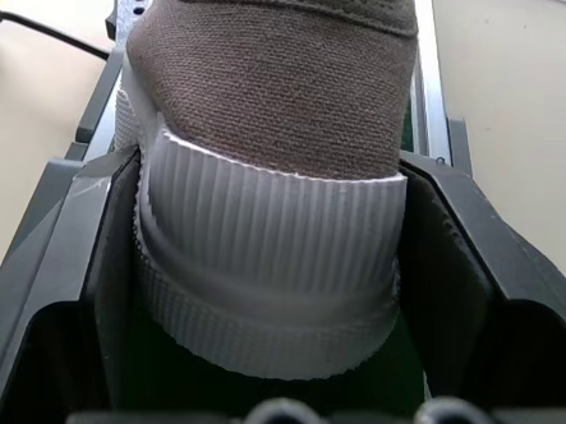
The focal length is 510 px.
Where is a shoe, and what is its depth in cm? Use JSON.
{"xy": [270, 58], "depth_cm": 7.6}
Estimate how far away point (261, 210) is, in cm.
7.0
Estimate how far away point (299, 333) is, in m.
0.07
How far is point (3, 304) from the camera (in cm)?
6.0
